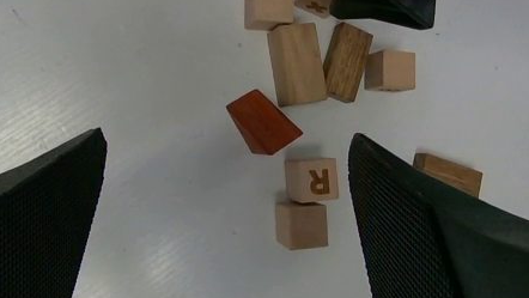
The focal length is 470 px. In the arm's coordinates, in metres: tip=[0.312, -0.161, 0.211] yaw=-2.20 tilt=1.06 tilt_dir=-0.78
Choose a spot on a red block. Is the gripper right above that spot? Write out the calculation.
Red block: at (263, 120)
Where the gripper would land: (166, 151)
Offset right in the picture ~ 0.067 m
Offset up in the picture ~ 0.023 m
Picture right, in the arm's axes = (cos(yaw), sin(yaw)) = (cos(-2.20), sin(-2.20)) = (-0.589, -0.808)
Picture up, in the arm's axes = (-sin(yaw), cos(yaw)) = (0.808, -0.589)
Move = offset right * picture right + offset up * picture up = 0.067 * (-0.589, -0.808) + 0.023 * (0.808, -0.589) = (-0.021, -0.068) m
New position = tip + move = (0.312, -0.161) + (-0.021, -0.068) = (0.291, -0.229) m
Distance to move = sqrt((-0.021)**2 + (-0.068)**2) = 0.071 m
Lined up (within 0.02 m)? 0.071 >= 0.02, so no
